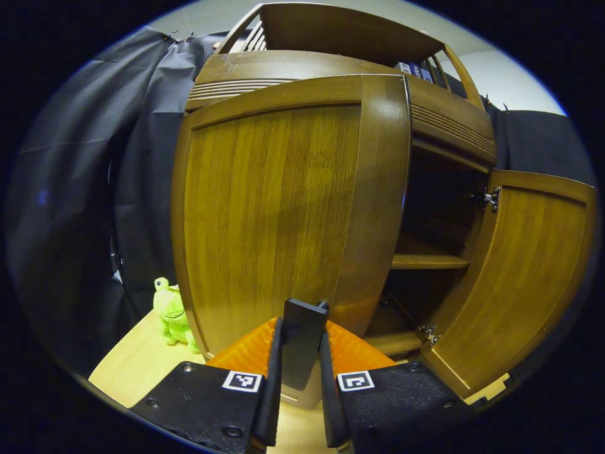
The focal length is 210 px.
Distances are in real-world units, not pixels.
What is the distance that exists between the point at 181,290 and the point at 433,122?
0.51 meters

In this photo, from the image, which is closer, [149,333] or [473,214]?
[473,214]

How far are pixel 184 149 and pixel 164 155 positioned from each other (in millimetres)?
464

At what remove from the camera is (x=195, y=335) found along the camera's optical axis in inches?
12.02

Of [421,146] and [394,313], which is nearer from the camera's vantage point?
[421,146]

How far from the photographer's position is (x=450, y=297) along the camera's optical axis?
0.34 meters

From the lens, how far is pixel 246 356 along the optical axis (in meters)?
0.08

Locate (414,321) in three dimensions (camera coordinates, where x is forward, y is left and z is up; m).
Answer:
(0.445, -0.314, -0.298)

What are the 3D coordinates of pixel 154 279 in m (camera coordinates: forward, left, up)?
(0.588, 0.560, -0.221)

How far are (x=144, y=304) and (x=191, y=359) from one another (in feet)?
1.29

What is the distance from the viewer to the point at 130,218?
0.49m

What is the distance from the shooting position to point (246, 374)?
2.38 inches

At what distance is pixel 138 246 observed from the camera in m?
0.53

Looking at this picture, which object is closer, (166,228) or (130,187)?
(130,187)

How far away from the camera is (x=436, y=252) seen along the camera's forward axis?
0.36 meters

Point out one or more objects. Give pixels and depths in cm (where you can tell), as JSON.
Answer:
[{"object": "light wooden floor", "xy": [137, 366]}, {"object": "wooden shoe cabinet", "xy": [338, 66]}, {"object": "flat black handle", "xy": [300, 328]}, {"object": "green plush frog", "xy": [171, 312], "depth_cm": 36.1}, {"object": "shelf", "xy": [430, 260], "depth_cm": 30.4}]

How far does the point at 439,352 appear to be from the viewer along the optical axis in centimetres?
30.1

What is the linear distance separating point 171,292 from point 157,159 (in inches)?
19.11
